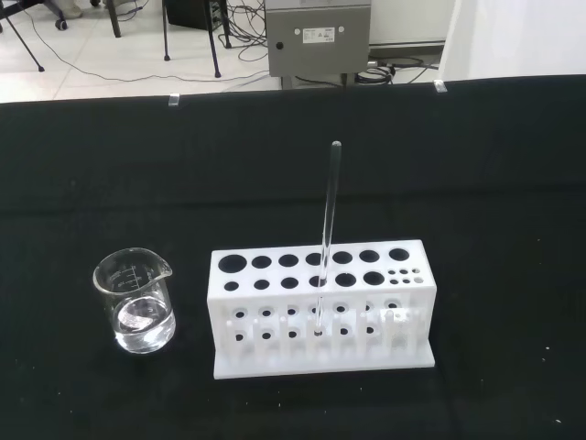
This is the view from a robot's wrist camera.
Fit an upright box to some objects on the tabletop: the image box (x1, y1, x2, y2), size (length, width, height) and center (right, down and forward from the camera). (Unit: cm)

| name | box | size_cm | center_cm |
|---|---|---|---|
| white test tube rack | [208, 240, 437, 379] | [22.4, 9.7, 9.0] | [3.0, 9.5, 59.2] |
| glass beaker | [92, 248, 176, 354] | [7.2, 6.4, 9.5] | [-16.4, 9.2, 60.0] |

